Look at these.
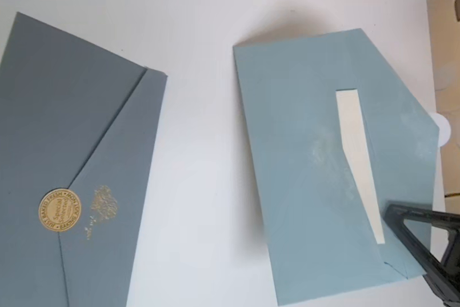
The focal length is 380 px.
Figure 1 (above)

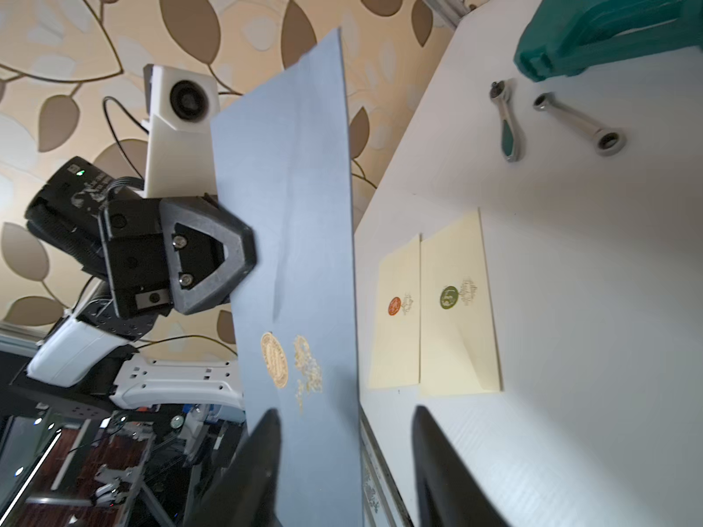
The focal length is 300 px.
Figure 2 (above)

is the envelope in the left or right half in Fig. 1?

left

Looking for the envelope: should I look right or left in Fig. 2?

right

